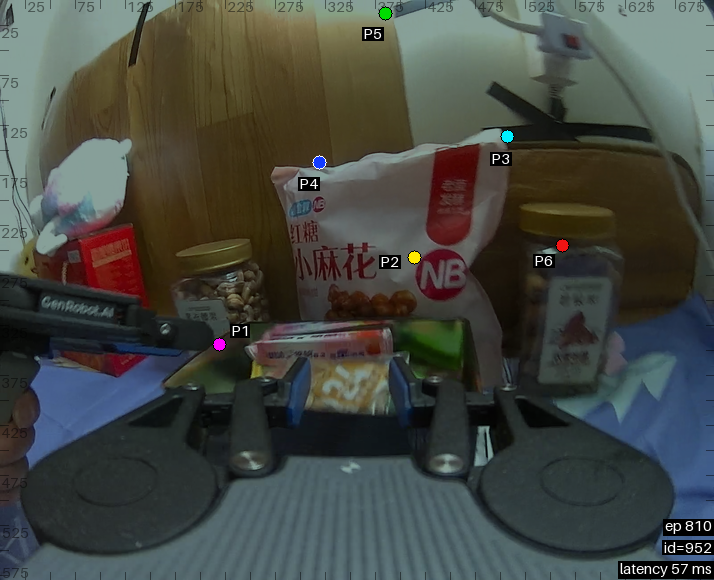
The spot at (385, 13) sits 27.4 centimetres from the camera.
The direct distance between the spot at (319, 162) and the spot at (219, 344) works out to 21.9 centimetres.
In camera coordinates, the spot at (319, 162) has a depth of 35.0 centimetres.
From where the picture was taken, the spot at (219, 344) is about 27.0 centimetres away.
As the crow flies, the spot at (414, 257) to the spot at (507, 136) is 16.8 centimetres.
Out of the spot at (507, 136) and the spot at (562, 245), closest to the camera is the spot at (562, 245).
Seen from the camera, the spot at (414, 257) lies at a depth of 27.5 centimetres.
